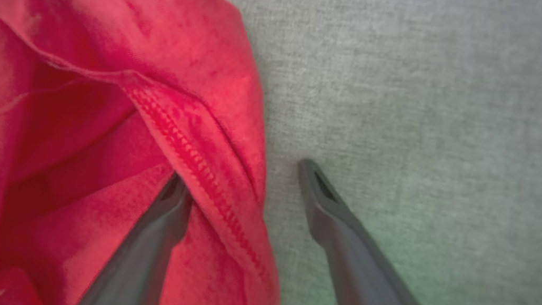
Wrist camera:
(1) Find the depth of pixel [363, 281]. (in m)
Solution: 0.066m
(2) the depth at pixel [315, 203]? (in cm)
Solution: 8.7cm
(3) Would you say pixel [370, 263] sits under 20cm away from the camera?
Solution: yes
